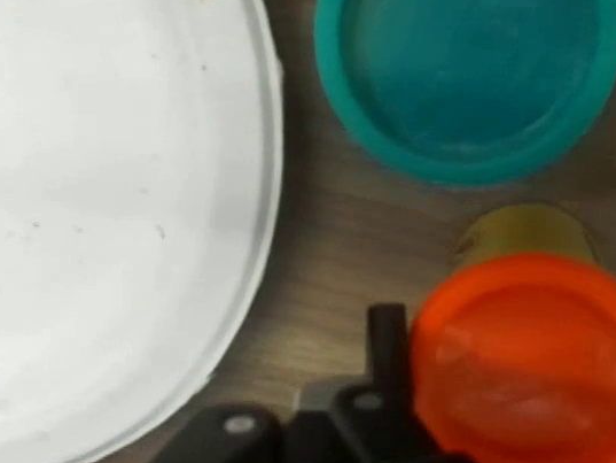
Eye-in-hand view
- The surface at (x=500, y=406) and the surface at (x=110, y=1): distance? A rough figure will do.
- approx 13 cm
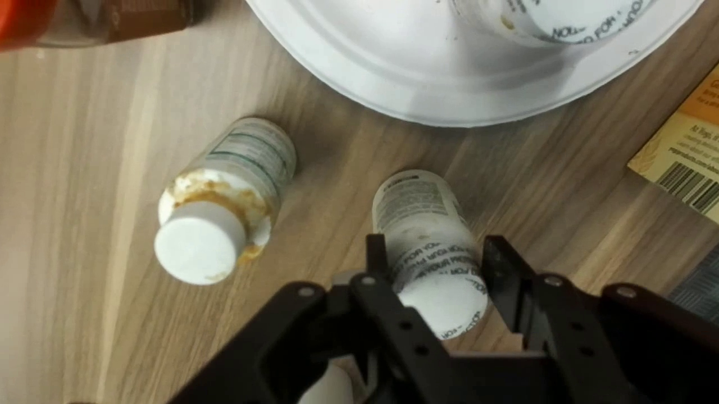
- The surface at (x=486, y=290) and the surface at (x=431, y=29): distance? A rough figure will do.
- approx 12 cm
